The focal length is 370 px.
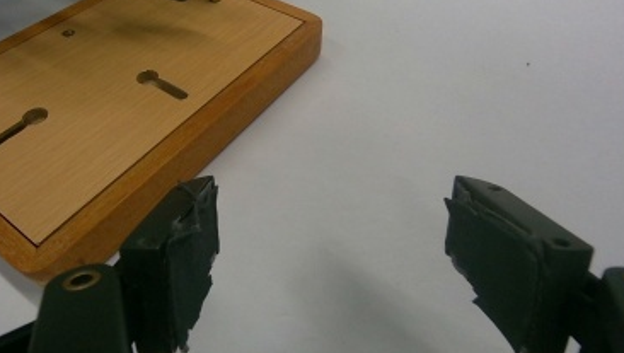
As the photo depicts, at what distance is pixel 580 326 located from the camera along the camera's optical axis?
6.8cm

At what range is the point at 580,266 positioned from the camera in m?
0.07

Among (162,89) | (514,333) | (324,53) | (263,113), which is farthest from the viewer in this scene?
(324,53)

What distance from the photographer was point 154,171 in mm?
135

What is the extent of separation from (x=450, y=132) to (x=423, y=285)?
0.08m

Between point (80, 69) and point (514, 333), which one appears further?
point (80, 69)

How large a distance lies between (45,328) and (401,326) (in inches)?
4.24

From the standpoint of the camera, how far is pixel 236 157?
0.17 m

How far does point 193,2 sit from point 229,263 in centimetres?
14.6

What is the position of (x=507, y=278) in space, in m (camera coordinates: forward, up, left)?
(0.077, -0.021, -0.040)

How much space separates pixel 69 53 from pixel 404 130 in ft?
0.54

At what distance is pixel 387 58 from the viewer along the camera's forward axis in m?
0.21

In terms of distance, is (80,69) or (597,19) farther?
(597,19)

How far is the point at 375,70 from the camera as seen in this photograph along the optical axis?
0.678 ft

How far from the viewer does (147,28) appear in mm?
186

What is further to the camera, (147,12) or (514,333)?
(147,12)

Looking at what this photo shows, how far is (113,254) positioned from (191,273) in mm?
78

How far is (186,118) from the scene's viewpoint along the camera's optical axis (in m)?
0.15

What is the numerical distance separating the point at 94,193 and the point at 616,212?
0.21 m

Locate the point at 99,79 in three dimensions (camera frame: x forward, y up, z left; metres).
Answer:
(0.163, 0.044, 0.095)

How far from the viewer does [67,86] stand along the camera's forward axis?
15.9cm

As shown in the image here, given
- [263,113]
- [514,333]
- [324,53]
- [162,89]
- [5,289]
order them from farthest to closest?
[324,53]
[263,113]
[162,89]
[5,289]
[514,333]

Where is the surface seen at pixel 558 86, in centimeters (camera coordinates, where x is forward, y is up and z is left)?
(20.6, 5.0, -13.5)
